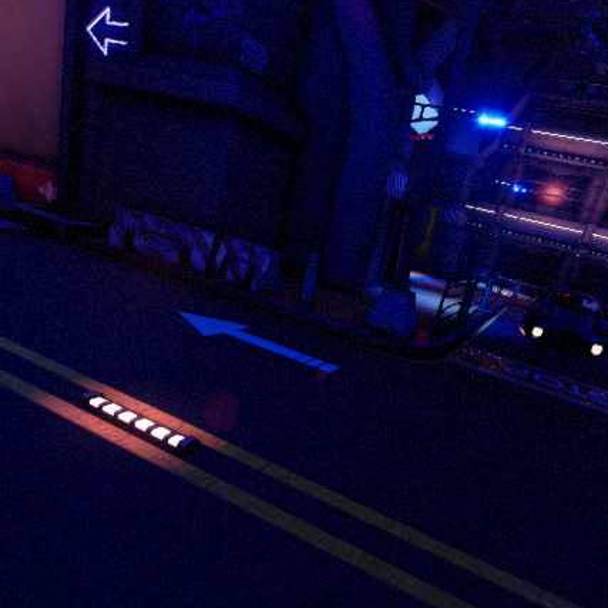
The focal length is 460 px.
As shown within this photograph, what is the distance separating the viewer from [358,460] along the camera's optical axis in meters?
4.12

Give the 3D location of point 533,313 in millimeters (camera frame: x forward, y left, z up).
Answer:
(10575, -5643, -253)

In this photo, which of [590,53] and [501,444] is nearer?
[501,444]

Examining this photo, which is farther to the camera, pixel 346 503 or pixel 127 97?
pixel 127 97

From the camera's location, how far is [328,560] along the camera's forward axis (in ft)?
9.18

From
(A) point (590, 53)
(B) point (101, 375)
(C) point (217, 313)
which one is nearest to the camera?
(B) point (101, 375)

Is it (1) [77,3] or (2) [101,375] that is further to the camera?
(1) [77,3]

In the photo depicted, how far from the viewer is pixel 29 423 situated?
12.6 feet

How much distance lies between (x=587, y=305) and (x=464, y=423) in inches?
303

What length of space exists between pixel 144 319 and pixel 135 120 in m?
7.00

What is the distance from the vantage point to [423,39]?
13649 millimetres

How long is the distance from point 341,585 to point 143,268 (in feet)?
30.2

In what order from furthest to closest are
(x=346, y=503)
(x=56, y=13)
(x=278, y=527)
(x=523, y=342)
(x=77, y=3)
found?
(x=56, y=13)
(x=77, y=3)
(x=523, y=342)
(x=346, y=503)
(x=278, y=527)

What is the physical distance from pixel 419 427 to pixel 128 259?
8.17 meters

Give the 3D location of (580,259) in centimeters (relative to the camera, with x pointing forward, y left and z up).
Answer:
(2553, -1640, 260)

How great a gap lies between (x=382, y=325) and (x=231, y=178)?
5242mm

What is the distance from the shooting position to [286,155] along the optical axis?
12990mm

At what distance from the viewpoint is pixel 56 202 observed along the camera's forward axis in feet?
47.2

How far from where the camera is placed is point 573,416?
6.57 metres

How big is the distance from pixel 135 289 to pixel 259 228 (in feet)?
15.8

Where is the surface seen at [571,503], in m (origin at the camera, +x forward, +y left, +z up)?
(3.98, -2.64, -1.96)

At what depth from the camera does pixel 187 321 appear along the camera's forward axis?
7.46 meters

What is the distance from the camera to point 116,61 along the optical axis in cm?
1234
